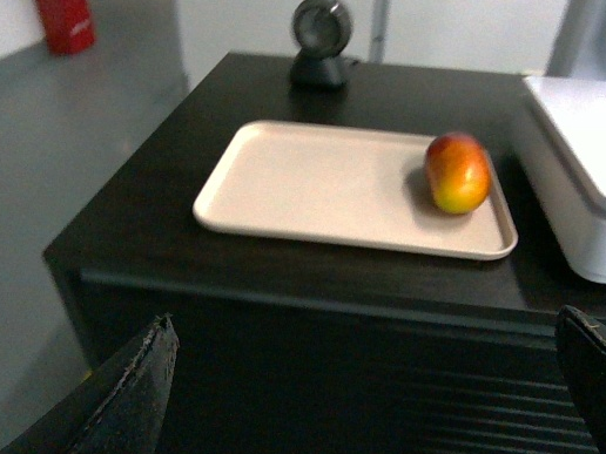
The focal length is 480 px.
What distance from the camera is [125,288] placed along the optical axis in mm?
429

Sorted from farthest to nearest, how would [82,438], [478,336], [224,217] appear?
1. [224,217]
2. [478,336]
3. [82,438]

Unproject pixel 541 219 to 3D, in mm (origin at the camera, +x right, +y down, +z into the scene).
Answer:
(239, -7, 463)

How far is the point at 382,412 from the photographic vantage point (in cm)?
45.3

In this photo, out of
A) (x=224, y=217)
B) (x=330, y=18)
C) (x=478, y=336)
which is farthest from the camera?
(x=330, y=18)

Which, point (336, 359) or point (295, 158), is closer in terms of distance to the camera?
point (336, 359)

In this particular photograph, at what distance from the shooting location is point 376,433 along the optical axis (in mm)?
473

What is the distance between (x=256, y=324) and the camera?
41.6 centimetres

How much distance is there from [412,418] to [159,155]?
15.69 inches

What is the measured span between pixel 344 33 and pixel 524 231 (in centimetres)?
40.8

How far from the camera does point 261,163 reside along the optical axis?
0.543m

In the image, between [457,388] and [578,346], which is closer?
[578,346]

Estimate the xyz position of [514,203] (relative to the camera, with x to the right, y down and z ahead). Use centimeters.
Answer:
(22.2, -2.5, 48.6)

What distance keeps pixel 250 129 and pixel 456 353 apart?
0.361 m

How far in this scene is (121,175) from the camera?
524 mm

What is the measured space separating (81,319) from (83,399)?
0.419m

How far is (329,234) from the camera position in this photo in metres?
0.442

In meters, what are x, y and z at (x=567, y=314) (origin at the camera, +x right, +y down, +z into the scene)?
(0.053, 0.018, 0.093)

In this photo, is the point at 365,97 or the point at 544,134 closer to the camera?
the point at 544,134

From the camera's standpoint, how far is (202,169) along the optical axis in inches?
21.15

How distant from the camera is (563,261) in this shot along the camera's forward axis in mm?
415

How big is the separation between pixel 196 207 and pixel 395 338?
0.219m

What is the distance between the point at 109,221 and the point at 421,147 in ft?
1.187
